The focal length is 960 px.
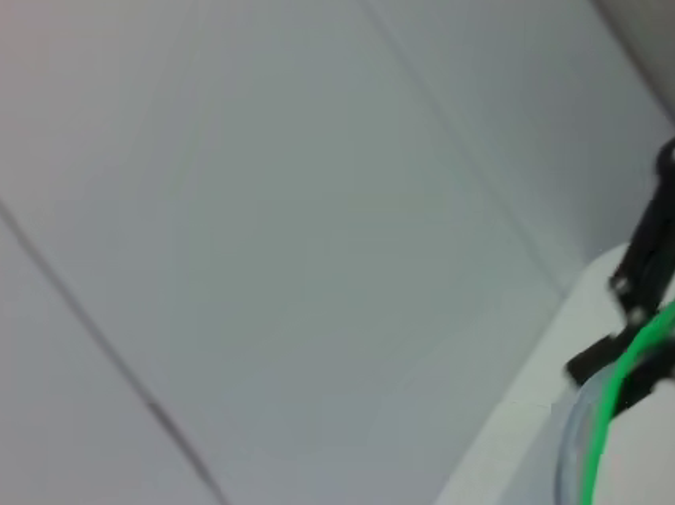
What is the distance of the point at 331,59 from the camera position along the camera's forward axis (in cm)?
60.8

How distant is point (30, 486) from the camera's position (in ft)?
1.34

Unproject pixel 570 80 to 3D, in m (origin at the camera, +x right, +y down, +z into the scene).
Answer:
(0.187, -0.138, 0.789)

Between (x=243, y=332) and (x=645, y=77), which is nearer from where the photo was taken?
(x=243, y=332)

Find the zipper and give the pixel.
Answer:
(588, 483)

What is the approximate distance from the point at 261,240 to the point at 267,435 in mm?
107

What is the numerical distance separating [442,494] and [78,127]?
29.0cm

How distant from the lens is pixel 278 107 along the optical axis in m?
0.57

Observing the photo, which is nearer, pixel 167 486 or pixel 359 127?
pixel 167 486

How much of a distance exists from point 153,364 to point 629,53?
55.8 centimetres

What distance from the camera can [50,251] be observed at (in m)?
0.44

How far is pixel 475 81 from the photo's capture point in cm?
70.3

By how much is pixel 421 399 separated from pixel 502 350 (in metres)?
0.09

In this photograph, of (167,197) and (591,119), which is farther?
(591,119)

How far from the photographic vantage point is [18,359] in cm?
42.0

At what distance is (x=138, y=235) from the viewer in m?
0.48

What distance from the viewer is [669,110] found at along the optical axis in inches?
33.54

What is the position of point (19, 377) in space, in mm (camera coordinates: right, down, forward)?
(-138, 54, 419)
